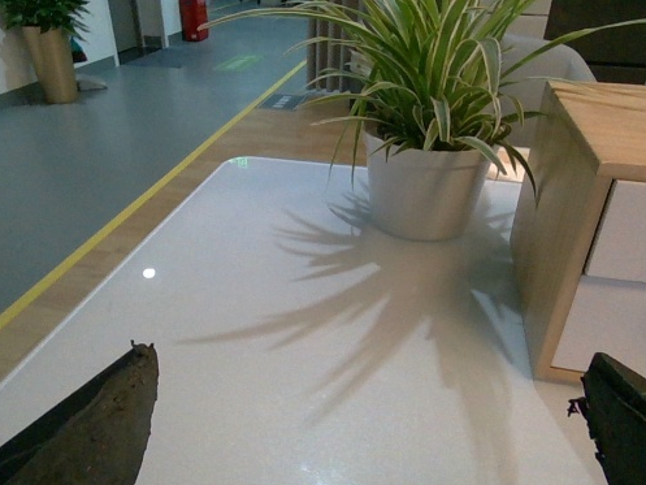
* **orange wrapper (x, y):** Not in frame
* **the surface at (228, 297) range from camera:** 58.1 cm
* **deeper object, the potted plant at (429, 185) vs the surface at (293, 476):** The potted plant at (429, 185)
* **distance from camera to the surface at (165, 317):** 54.7 cm
